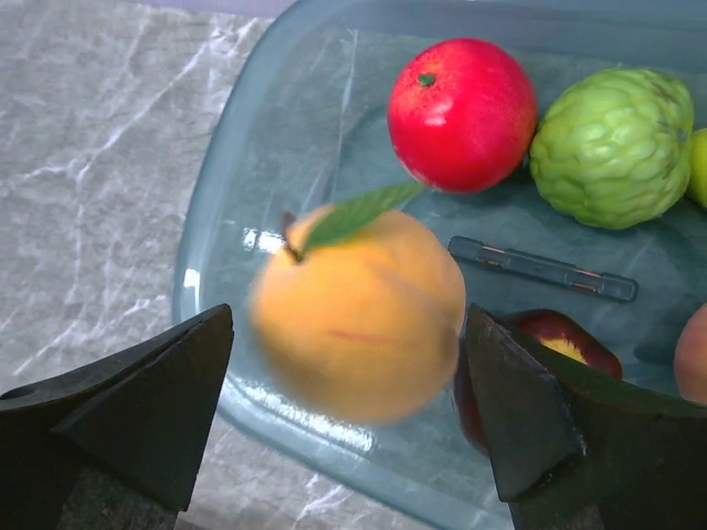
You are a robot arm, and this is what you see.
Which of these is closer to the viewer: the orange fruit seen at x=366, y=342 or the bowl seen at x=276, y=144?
the orange fruit
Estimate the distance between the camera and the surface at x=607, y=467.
roughly 63 millimetres
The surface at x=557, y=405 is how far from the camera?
roughly 79 millimetres
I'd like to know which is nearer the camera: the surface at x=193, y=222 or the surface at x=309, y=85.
the surface at x=193, y=222
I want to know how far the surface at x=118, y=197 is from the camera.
roughly 356 millimetres
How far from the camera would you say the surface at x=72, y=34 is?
roughly 385 millimetres
